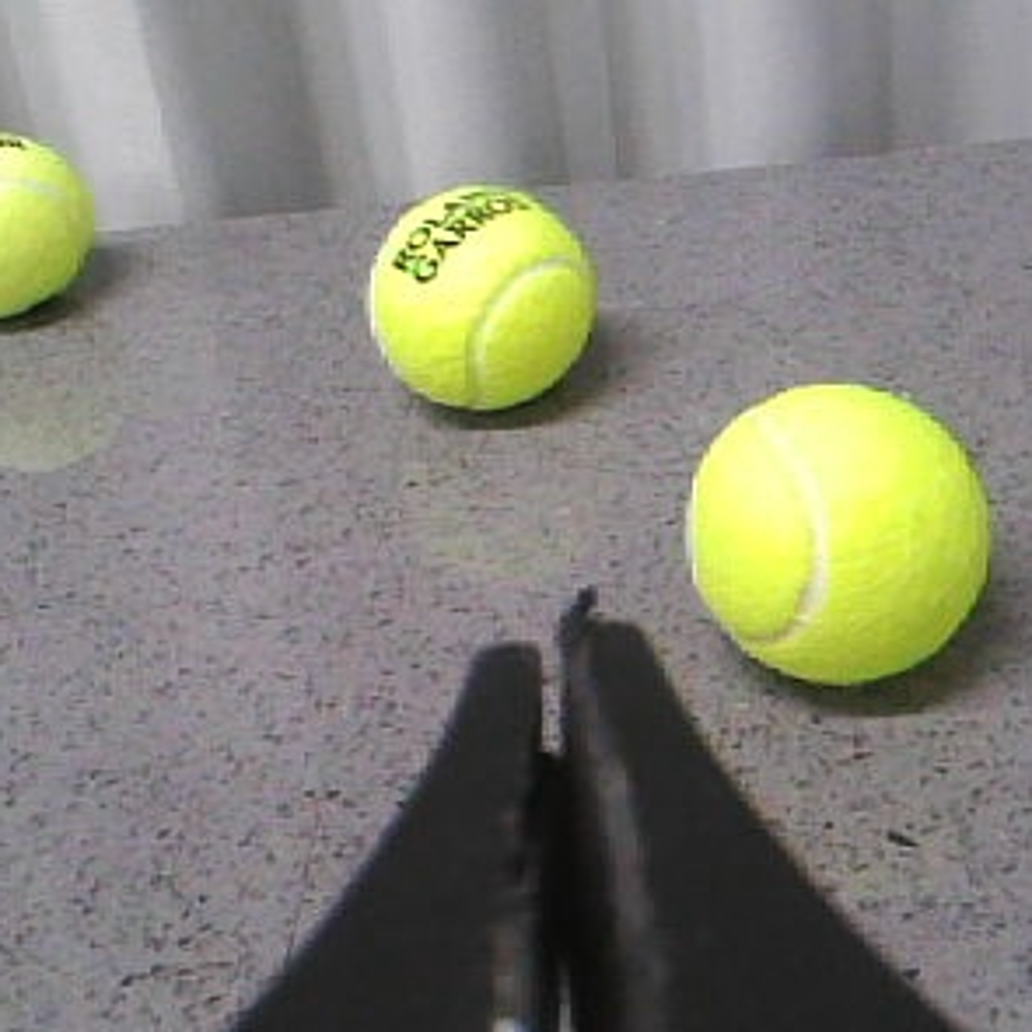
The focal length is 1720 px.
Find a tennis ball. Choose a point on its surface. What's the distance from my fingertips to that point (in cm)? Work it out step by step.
Where the fingertips would meet: pixel (575, 764), depth ~ 11.7 cm
Tennis ball: pixel (841, 533), depth ~ 36.1 cm
Ahead = object depth - fingertip depth = 36.1 - 11.7 = 24.4 cm
Right of the fingertips ~ 6.2 cm
Down from the fingertips ~ 1.9 cm
Straight-line distance = sqrt(ahead**2 + right**2 + down**2) = sqrt(24.4**2 + 6.2**2 + 1.9**2) = 25.2 cm
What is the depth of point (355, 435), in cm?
52.4
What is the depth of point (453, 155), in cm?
69.7
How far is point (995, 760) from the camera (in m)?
0.366
